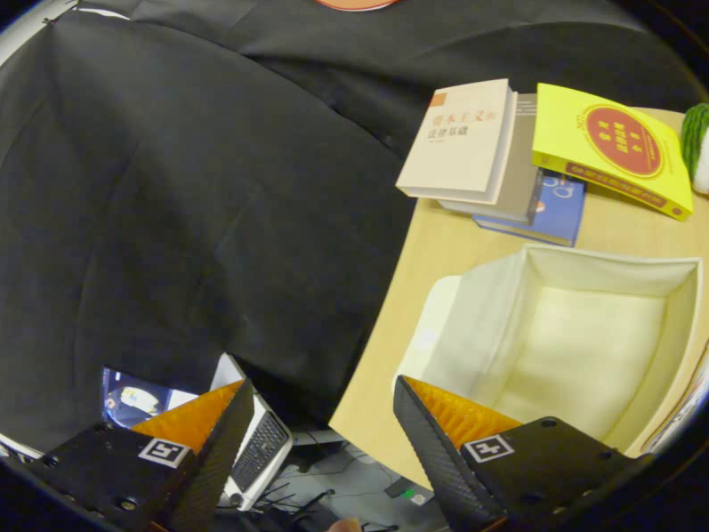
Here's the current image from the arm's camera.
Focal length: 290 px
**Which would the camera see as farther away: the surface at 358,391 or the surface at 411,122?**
surface at 411,122

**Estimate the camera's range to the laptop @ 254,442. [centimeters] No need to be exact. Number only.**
57

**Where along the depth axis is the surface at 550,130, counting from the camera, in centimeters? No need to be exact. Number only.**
28

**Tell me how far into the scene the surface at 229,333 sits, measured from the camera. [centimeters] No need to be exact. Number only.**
80

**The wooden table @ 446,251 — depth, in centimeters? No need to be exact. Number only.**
50

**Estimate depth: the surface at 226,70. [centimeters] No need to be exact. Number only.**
51

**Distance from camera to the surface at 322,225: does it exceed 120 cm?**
No

